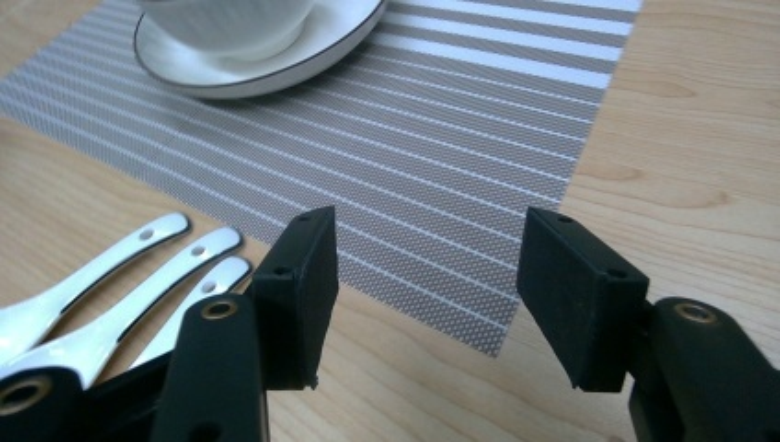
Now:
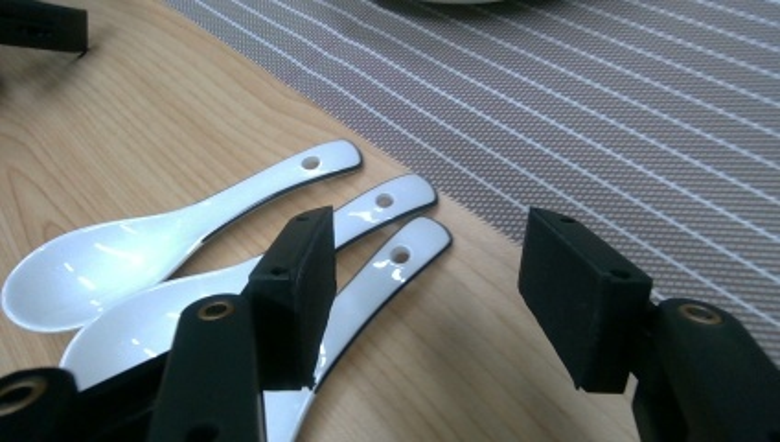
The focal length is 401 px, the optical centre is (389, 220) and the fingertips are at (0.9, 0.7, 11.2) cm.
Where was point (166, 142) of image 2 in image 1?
[36, 243]
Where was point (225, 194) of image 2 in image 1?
[81, 271]
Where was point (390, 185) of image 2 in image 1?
[205, 238]
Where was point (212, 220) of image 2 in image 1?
[70, 293]
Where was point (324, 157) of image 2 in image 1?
[158, 228]
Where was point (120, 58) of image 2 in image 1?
out of view
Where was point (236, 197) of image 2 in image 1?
[89, 272]
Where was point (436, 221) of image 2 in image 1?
[240, 258]
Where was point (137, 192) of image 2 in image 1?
[10, 288]
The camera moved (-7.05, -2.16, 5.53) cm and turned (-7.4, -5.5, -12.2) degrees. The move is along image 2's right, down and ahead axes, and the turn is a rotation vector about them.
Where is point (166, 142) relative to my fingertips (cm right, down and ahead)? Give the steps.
In image 1: (36, 243)
Lens distortion: small
Corrected for the turn = (36, 243) rotated by (7.4, 5.5, 12.2) degrees = (103, 125)
Disparity in x = 103 - 166 = -63 px
Pixels from centre = 103 - 389 = -286 px
Depth = (focal length * move right - pixels from centre * move ahead) / disparity = (401 * (-7.05) - (-286) * 5.53) / (-63) = (-2827.05 - (-1581.58)) / (-63) = -1245.47 / (-63) = 19.8 cm
Right of the camera = (x - centre x) * depth / focal length = (166 - 389) * 19.8 / 401 = -11.0 cm
Down from the camera = (y - centre y) * depth / focal length = (142 - 220) * 19.8 / 401 = -3.9 cm
From the fingertips = (right, down, depth) - fingertips = (-11.0, -3.9, 19.8) - (0.9, 0.7, 11.2) = (-11.9, -4.6, 8.6) cm
Between the fingers? no
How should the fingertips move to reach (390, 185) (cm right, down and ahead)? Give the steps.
In image 1: (205, 238)
Lens distortion: small
Corrected for the turn = (205, 238) rotated by (7.4, 5.5, 12.2) degrees = (254, 153)
Disparity in x = 254 - 390 = -136 px
Pixels from centre = 254 - 389 = -135 px
Depth = (focal length * move right - pixels from centre * move ahead) / disparity = (401 * (-7.05) - (-135) * 5.53) / (-136) = (-2827.05 - (-746.55)) / (-136) = -2080.5 / (-136) = 15.3 cm
Right of the camera = (x - centre x) * depth / focal length = (390 - 389) * 15.3 / 401 = 0.0 cm
Down from the camera = (y - centre y) * depth / focal length = (185 - 220) * 15.3 / 401 = -1.3 cm
From the fingertips = (right, down, depth) - fingertips = (0.0, -1.3, 15.3) - (0.9, 0.7, 11.2) = (-0.9, -2.0, 4.1) cm
Between the fingers? no
